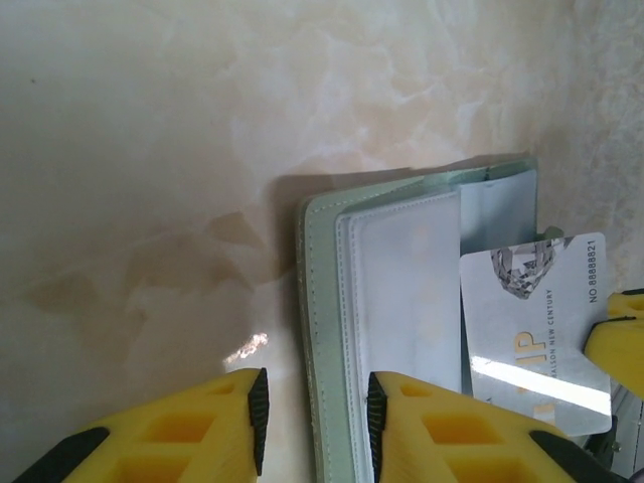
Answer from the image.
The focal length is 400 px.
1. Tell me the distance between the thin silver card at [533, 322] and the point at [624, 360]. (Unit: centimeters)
3.3 cm.
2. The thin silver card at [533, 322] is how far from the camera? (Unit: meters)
0.153 m.
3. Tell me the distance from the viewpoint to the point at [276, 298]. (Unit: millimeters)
106 mm.
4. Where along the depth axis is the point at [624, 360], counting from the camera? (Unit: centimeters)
14.5 cm.
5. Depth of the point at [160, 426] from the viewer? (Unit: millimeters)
69 mm.
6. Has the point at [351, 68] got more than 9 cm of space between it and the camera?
Yes.
